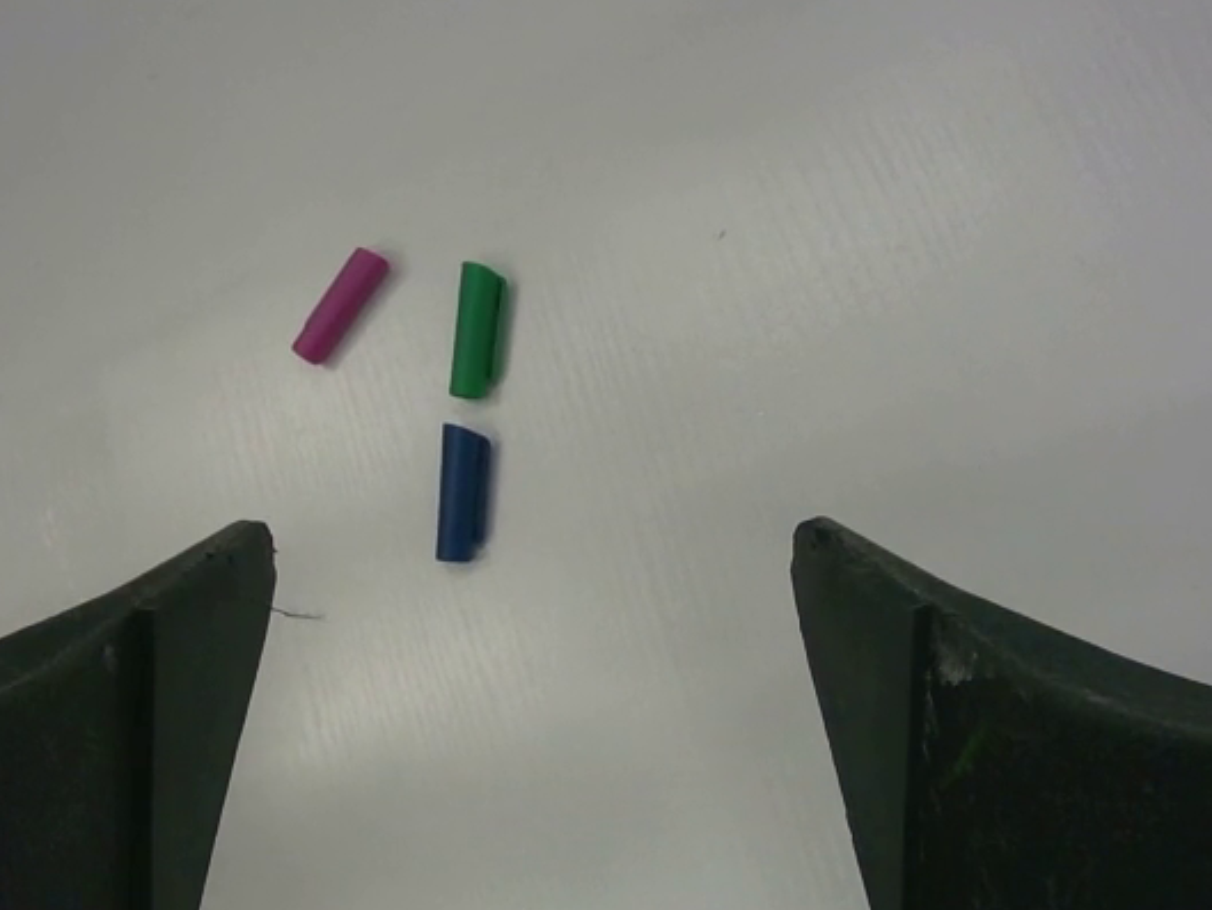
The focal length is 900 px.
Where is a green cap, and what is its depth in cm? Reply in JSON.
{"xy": [484, 289], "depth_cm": 27.5}
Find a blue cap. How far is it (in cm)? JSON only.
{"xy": [463, 445], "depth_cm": 27.0}
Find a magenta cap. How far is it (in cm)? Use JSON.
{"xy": [367, 271], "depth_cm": 28.9}
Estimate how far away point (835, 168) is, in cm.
25.6
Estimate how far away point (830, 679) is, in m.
0.131
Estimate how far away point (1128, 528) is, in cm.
22.3
